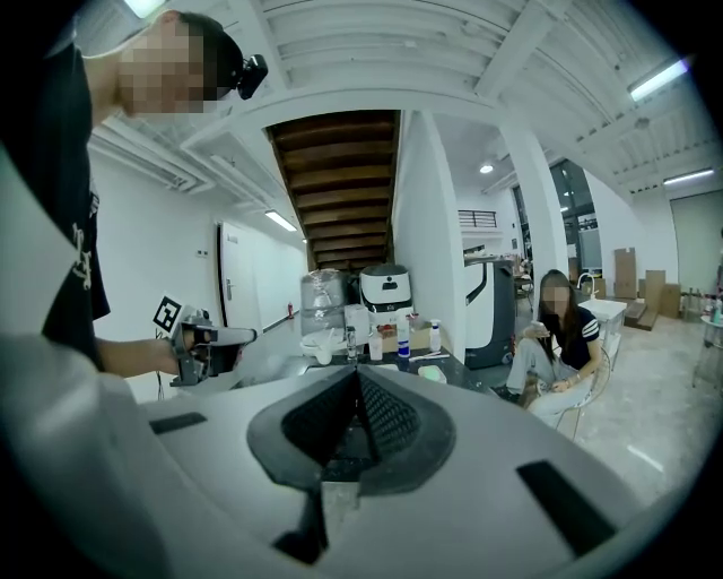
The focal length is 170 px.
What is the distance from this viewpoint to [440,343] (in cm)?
81.5

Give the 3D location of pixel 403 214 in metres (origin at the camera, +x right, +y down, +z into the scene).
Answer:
(0.560, -0.923, 2.090)

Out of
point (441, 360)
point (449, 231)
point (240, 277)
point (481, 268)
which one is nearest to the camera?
point (441, 360)

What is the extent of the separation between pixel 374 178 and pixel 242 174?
157.0cm

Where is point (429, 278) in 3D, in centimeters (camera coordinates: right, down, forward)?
(62.7, -5.9, 148.4)

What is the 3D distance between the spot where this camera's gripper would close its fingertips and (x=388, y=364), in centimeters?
75.2

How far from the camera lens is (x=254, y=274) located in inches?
117.63

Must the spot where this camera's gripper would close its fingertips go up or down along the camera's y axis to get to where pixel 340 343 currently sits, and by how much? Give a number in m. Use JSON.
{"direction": "down", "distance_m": 0.462}

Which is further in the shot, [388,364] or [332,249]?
[332,249]

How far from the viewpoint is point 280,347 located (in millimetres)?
2617

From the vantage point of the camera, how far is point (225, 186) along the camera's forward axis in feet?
5.568

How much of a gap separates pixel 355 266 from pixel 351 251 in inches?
10.39

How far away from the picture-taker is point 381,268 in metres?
1.813

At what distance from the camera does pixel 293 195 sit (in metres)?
1.828

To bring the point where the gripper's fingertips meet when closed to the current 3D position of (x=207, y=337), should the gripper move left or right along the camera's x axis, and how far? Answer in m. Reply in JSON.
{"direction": "left", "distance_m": 0.258}

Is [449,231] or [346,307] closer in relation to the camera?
[449,231]

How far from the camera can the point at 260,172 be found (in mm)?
1881

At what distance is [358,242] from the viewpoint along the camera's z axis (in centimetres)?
267.1

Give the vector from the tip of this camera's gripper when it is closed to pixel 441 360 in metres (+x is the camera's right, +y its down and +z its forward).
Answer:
(0.388, 0.303, 0.622)

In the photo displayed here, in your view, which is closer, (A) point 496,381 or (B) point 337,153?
(A) point 496,381

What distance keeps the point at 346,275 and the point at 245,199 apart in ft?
6.887

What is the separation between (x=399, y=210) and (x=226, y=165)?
2204 millimetres

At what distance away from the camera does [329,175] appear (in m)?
1.707

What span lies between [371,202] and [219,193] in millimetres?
2361

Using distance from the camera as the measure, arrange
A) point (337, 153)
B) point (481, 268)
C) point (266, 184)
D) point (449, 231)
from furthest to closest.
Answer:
point (266, 184), point (337, 153), point (481, 268), point (449, 231)

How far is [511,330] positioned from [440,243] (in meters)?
1.128

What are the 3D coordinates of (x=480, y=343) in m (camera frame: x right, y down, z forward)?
(1.092, 0.529, 1.324)
